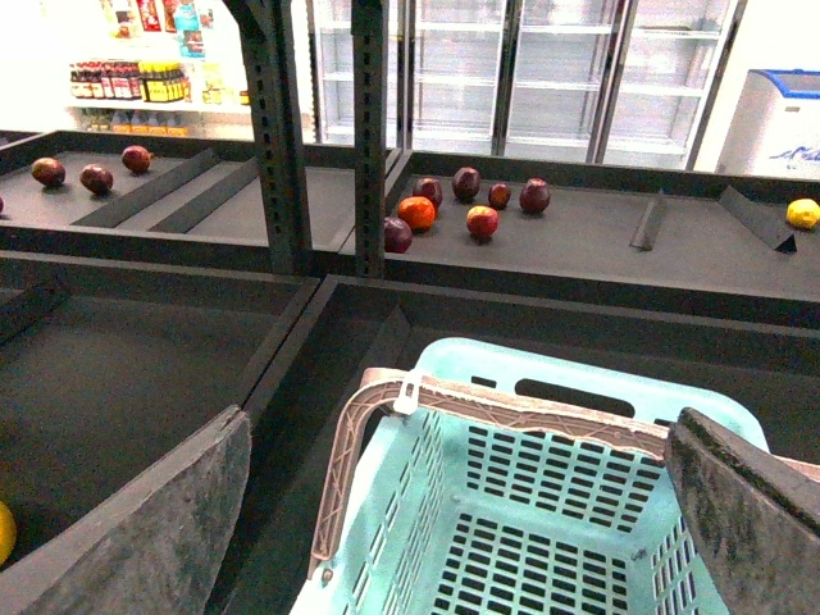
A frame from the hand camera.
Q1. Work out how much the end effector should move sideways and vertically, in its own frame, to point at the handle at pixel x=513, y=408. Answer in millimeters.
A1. right 44 mm, down 101 mm

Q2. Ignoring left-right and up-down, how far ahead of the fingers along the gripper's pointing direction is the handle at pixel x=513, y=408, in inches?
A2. ~4.8 in

